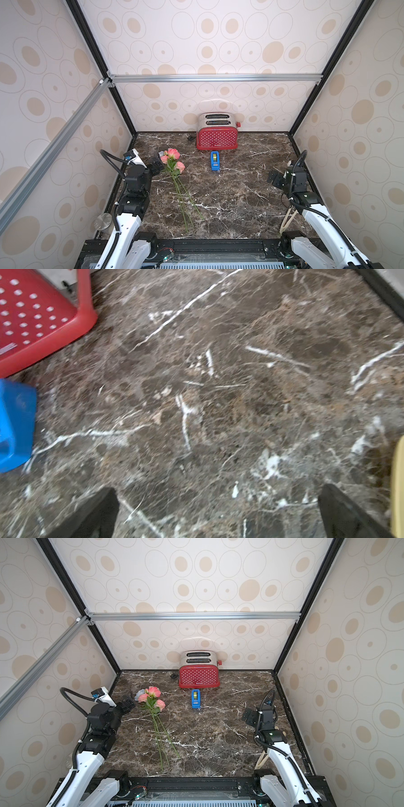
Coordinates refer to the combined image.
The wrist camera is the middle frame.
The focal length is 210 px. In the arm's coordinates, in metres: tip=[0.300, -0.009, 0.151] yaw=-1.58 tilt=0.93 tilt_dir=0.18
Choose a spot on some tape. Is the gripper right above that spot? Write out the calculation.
Tape: at (2, 426)
Where the gripper would land: (251, 490)
Error right in the image ≈ -0.333 m
Error up in the image ≈ 0.068 m
Image right, in the arm's axes = (cos(yaw), sin(yaw)) = (cos(-1.58), sin(-1.58)) = (-0.009, -1.000)
Image up, in the arm's axes = (-sin(yaw), cos(yaw)) = (1.000, -0.009)
Move = error right × image right + error up × image up = -0.333 × (-0.009, -1.000) + 0.068 × (1.000, -0.009) = (0.071, 0.332) m
Goal = tip + move = (0.300, -0.009) + (0.071, 0.332) = (0.371, 0.323) m
Length of the move = √(0.071² + 0.332²) = 0.340 m
Lined up (within 0.02 m)? 0.340 ≥ 0.02, so no
